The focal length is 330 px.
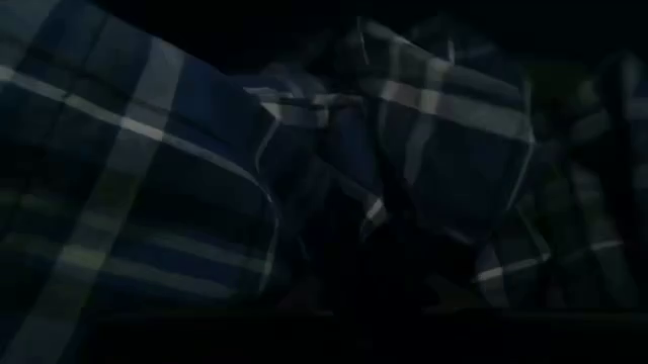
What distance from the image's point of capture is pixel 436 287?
0.213 ft
